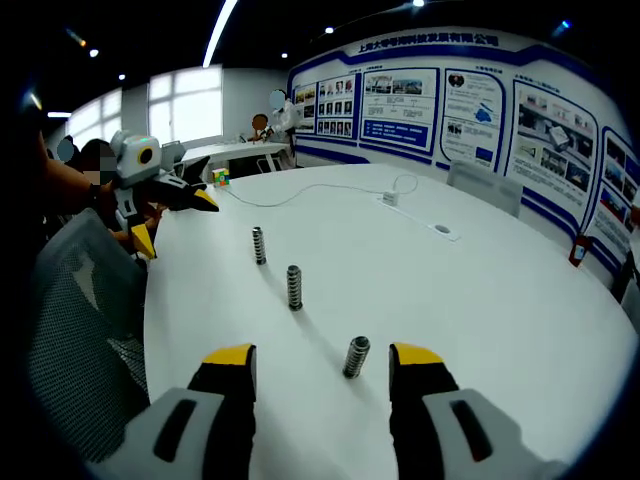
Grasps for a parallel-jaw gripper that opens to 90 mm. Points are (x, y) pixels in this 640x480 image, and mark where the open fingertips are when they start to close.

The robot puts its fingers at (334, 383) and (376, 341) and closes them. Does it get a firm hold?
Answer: Yes

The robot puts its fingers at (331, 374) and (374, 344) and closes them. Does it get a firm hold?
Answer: Yes

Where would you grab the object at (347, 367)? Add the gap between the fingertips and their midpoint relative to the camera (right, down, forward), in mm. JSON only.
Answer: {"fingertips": [[334, 353], [375, 366]], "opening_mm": 37, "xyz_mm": [26, 96, 157]}

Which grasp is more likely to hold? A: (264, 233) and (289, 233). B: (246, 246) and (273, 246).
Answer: B

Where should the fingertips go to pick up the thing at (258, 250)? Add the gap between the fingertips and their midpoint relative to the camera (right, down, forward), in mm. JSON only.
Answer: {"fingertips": [[247, 249], [271, 244]], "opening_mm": 37, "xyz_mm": [-94, 1, 301]}

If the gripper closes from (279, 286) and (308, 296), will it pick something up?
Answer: Yes

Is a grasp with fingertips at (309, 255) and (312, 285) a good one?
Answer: No

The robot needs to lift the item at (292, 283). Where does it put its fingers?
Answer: [[283, 282], [305, 299]]

